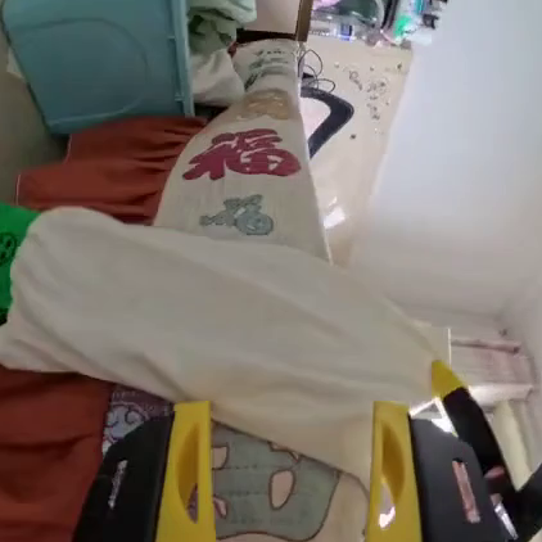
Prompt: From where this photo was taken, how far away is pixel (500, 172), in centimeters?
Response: The camera sees pixel (500, 172) at a depth of 193.5cm.

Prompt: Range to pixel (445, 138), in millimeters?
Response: From where the picture was taken, pixel (445, 138) is about 1857mm away.

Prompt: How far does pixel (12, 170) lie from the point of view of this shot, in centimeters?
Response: The range from the camera to pixel (12, 170) is 47.0cm.

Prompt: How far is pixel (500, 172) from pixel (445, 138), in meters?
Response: The straight-line distance between pixel (500, 172) and pixel (445, 138) is 0.432m.

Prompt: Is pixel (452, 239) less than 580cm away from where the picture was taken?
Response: Yes.

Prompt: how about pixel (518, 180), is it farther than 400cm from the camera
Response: No.

